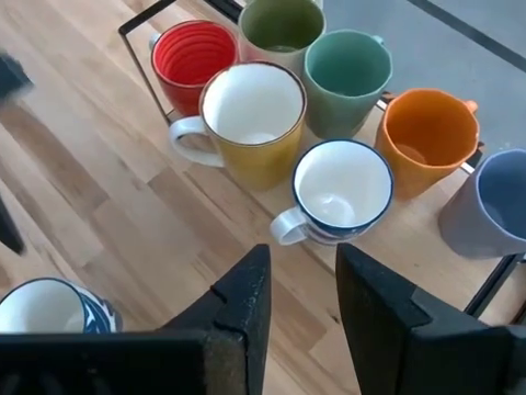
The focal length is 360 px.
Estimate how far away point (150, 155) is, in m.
0.482
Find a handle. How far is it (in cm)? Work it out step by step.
Position in the image: (288, 224)
Endpoints: (273, 236), (305, 220)
Apparent size = sqrt((305 - 273)**2 + (236 - 220)**2) = 36 px
Actual size ~ 3.1 cm
Distance = focal length * actual size / apparent size = 360 * 3.1 / 36 = 31.0 cm
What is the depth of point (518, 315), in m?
0.397
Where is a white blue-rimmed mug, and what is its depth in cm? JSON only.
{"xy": [342, 179], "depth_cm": 35.6}
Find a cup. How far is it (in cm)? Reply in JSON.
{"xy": [49, 306], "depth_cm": 33.4}
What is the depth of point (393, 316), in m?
0.066
